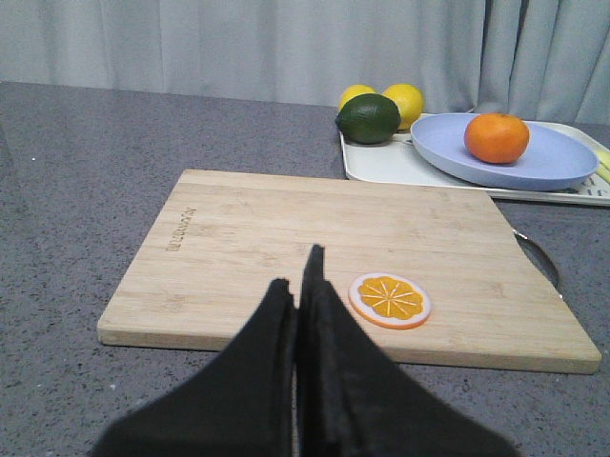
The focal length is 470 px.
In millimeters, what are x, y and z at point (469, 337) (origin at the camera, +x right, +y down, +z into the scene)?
(109, 87, 314)

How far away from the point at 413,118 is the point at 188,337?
0.492 m

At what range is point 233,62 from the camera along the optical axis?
30.11 inches

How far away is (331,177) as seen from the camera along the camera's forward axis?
1.801 ft

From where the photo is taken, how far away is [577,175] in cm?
55.8

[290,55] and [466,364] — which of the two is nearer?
[466,364]

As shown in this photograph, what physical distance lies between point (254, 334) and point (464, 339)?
0.257 metres

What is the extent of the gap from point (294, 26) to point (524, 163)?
400 millimetres

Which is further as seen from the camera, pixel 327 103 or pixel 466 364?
pixel 327 103

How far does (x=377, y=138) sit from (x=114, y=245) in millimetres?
367

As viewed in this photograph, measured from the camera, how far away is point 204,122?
0.683 metres

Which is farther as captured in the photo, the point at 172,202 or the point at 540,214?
the point at 540,214

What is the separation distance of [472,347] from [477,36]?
57.4 centimetres

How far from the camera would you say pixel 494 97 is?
0.790m

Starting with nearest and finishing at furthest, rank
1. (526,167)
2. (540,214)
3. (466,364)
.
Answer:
(466,364), (540,214), (526,167)

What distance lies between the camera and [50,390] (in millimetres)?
272

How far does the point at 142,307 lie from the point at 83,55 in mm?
597

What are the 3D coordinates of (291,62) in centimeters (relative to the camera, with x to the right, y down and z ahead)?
(-2.4, -23.8, 76.7)

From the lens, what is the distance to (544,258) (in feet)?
1.393

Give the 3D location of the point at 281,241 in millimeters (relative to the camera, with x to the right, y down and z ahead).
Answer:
(-21, 29, 395)

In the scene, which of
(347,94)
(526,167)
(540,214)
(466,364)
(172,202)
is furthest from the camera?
(347,94)

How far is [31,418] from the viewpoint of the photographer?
0.256m

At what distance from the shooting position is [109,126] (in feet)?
2.102
